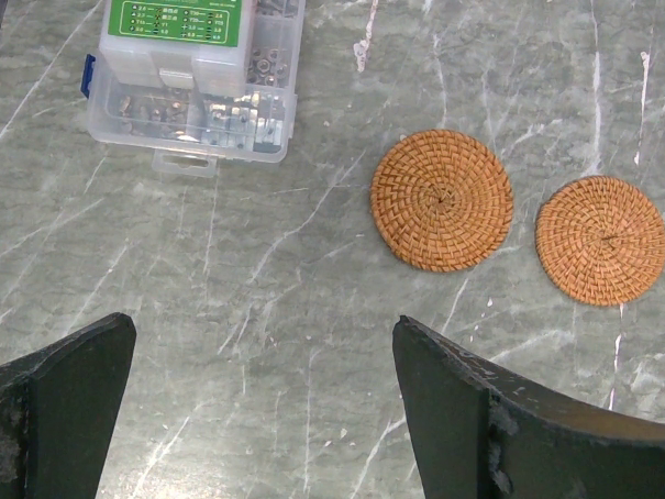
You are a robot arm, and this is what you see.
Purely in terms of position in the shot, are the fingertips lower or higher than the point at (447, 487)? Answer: higher
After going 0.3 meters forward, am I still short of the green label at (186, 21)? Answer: nope
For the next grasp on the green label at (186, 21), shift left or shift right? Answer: left
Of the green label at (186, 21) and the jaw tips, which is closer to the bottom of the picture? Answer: the jaw tips
